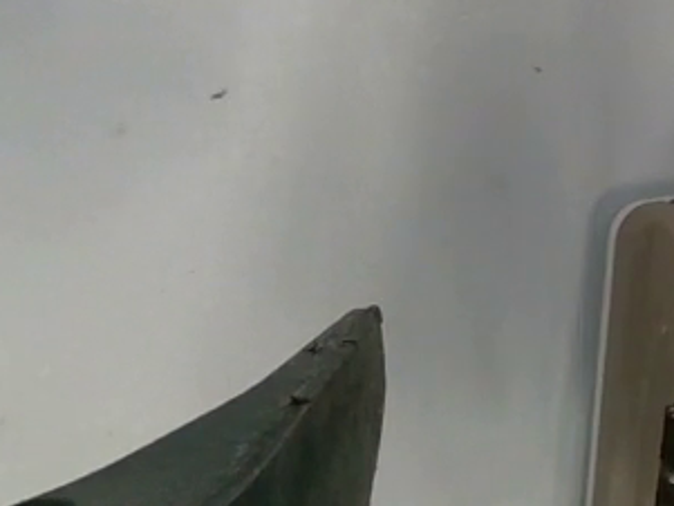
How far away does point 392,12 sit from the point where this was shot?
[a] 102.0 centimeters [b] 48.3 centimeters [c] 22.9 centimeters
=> c
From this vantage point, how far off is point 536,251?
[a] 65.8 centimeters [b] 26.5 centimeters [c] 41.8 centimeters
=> b
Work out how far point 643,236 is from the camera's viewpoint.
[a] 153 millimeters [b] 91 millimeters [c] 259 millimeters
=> c
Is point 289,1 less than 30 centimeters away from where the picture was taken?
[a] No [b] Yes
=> b
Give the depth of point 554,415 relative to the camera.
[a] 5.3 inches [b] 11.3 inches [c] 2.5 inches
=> b
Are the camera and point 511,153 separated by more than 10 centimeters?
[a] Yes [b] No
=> a
